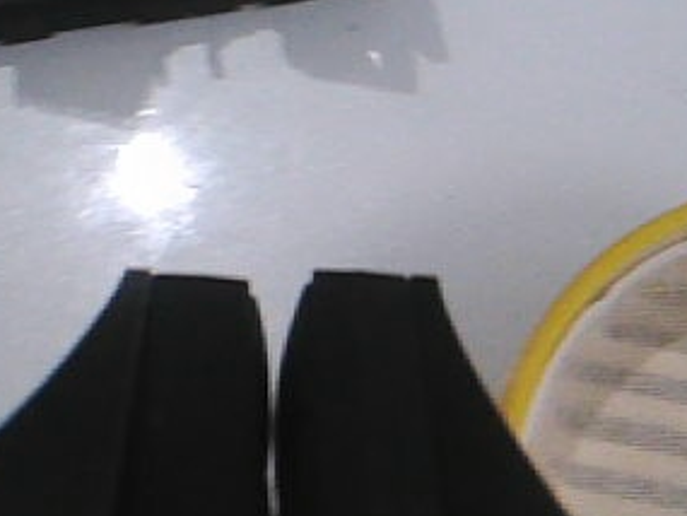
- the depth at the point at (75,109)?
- 50.8 centimeters
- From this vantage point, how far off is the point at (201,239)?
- 48.8 centimeters
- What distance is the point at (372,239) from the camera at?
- 48.8 centimeters
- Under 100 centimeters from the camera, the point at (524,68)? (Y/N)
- Y
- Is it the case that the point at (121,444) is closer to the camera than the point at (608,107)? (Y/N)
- Y
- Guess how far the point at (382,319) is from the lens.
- 11.0 centimeters
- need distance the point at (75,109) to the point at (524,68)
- 19.7 centimeters
